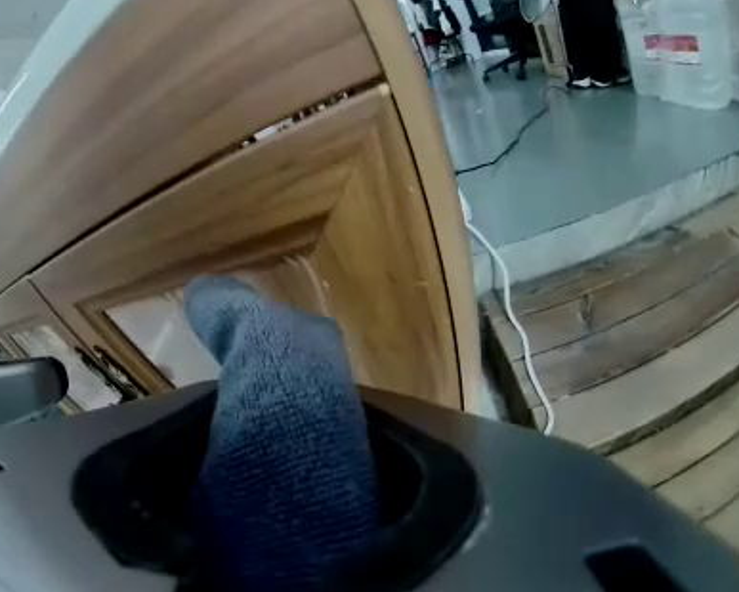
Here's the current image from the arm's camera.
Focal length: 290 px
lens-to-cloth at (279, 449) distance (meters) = 0.046
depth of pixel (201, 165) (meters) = 0.092
